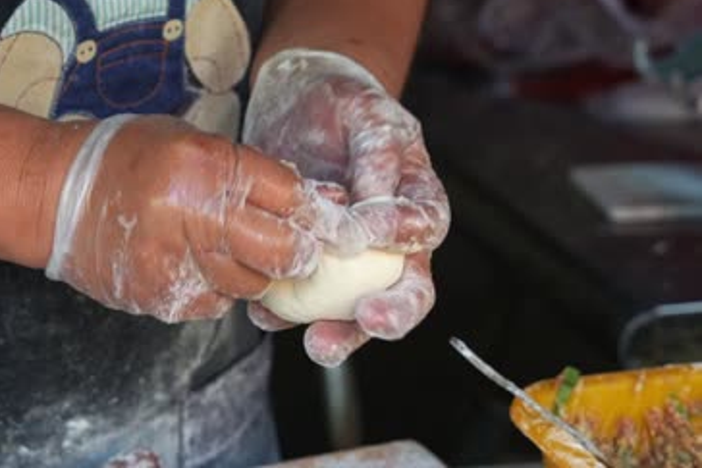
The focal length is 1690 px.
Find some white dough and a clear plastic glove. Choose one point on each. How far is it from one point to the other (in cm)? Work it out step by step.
White dough: at (334, 287), depth ≈ 86.1 cm
Clear plastic glove: at (375, 182), depth ≈ 86.8 cm
Difference in the image plane ≈ 5.8 cm
Depth difference = 86.8 - 86.1 = 0.7 cm
Total distance = √(difference in the image plane² + depth difference²) = √(5.8² + 0.7²) = 5.8 cm
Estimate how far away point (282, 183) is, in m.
0.799
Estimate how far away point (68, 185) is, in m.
0.801
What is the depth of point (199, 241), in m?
0.798
